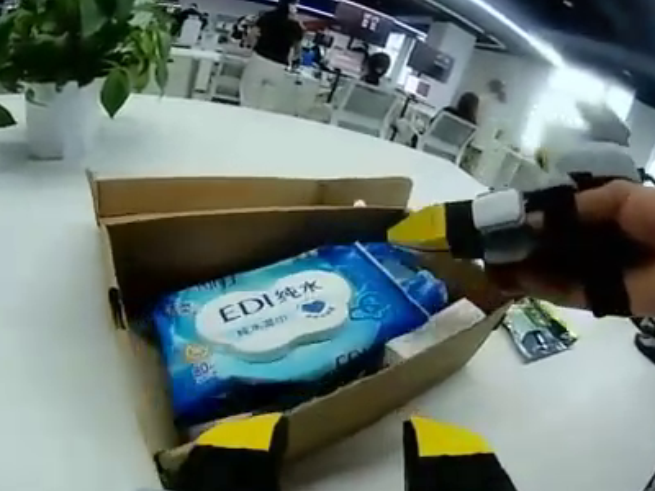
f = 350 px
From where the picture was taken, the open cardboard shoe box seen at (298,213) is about 277mm away.
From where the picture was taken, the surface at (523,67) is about 4104mm away.
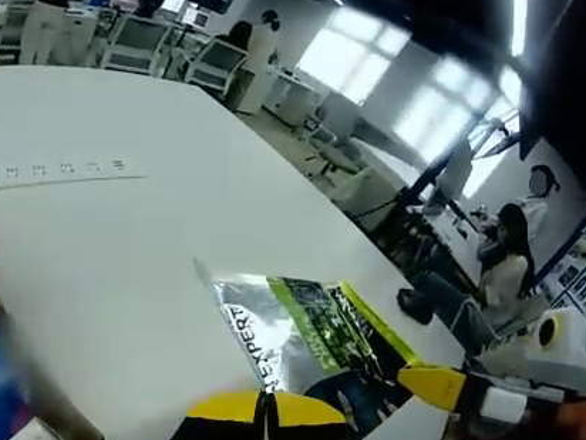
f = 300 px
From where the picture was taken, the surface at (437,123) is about 3661mm away.
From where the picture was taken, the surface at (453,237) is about 791mm away.
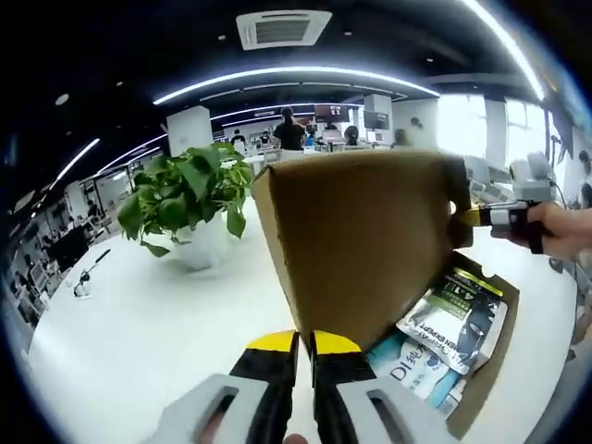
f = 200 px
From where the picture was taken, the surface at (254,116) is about 4831mm away.
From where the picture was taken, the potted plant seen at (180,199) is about 302mm away.
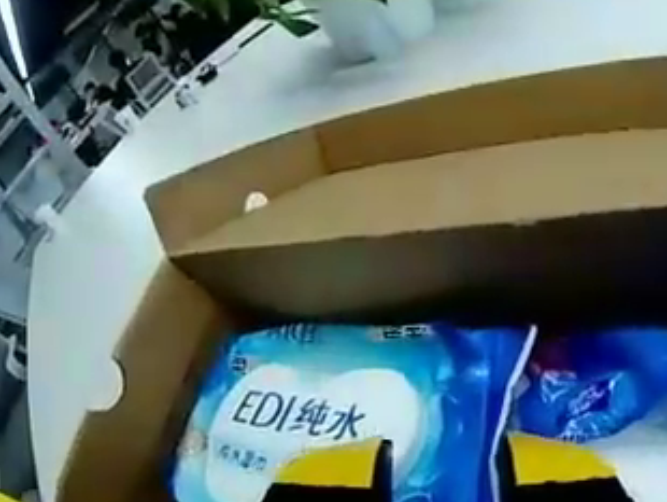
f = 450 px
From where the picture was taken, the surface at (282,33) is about 981mm away.
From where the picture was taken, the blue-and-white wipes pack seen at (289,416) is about 173mm away.
